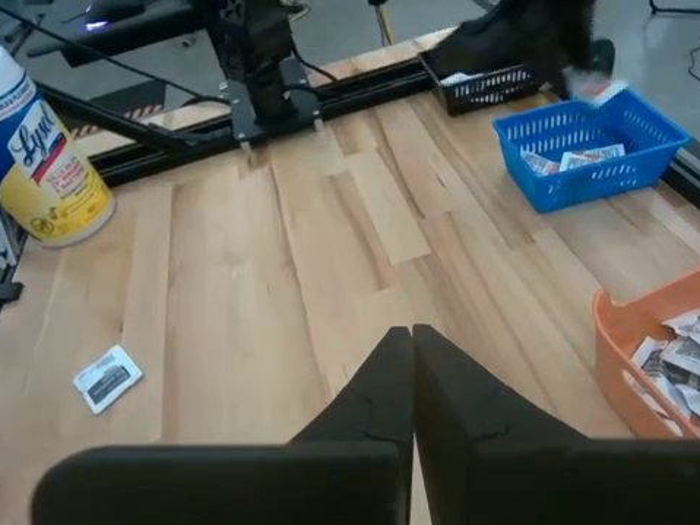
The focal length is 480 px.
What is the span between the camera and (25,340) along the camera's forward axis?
0.502 m

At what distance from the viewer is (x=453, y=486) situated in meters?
0.070

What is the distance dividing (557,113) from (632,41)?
2416mm

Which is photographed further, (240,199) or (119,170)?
(119,170)

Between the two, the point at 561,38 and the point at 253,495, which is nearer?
the point at 253,495

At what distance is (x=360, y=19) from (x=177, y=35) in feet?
8.115

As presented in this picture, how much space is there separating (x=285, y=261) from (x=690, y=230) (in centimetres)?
39.3

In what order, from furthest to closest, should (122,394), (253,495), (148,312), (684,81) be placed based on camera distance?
(684,81)
(148,312)
(122,394)
(253,495)

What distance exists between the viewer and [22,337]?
1.655 ft

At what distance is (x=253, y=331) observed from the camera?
44.7cm

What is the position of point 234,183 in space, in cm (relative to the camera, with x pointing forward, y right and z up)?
(62.3, -15.0, 10.3)

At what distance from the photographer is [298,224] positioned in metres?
0.541

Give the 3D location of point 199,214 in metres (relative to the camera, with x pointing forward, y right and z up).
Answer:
(0.592, -0.186, 0.060)

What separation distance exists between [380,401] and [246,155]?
2.085 ft

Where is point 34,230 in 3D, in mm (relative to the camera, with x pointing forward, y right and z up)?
(580, -380, 39)

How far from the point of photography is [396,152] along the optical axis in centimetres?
59.8

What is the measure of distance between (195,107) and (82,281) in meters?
0.372

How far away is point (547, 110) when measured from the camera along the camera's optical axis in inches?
19.89

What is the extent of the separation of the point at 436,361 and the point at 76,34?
119.1 cm

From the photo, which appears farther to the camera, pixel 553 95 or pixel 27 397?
pixel 553 95

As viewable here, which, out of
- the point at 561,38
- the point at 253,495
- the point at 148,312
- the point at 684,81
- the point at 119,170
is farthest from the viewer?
the point at 684,81

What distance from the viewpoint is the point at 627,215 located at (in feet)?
1.480

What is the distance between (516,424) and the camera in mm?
61
